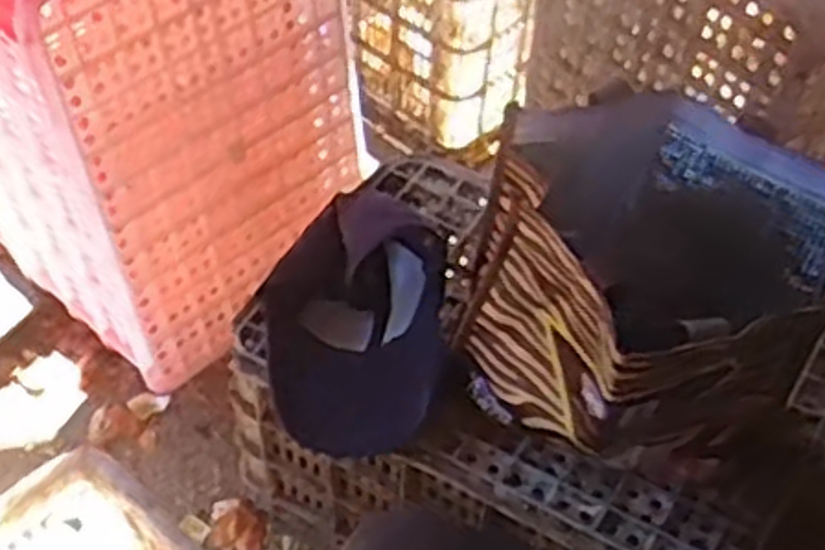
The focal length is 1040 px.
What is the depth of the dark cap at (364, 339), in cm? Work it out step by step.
Opposite edges: (360, 187), (359, 459)
Actual span ≈ 24.5 cm
Span in pixels = √((360 − 359)² + (459 − 187)²) = 272 px
Depth = focal length × actual span ÷ span in pixels = 1040 × 24.5 ÷ 272 = 93.7 cm
